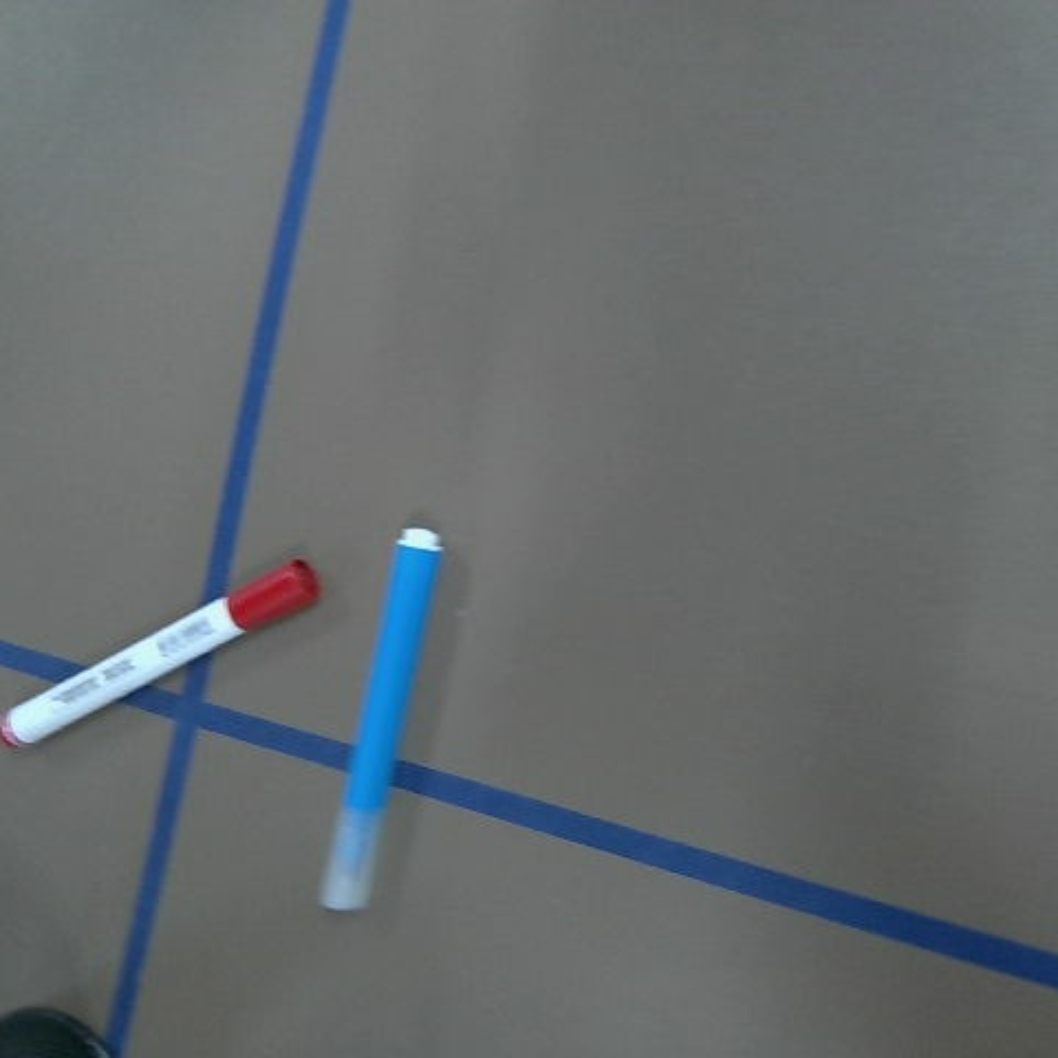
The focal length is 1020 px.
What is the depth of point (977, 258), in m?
0.319
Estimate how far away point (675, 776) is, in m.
0.339
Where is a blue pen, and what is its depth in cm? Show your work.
Pixel: (351, 860)
Edges: (342, 909), (424, 530)
Size in the image = √((424 − 342)² + (909 − 530)²) = 388 px
True size ≈ 14.2 cm
Depth = focal length × true size ÷ size in the image = 1020 × 14.2 ÷ 388 = 37.3 cm
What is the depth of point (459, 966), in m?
0.358
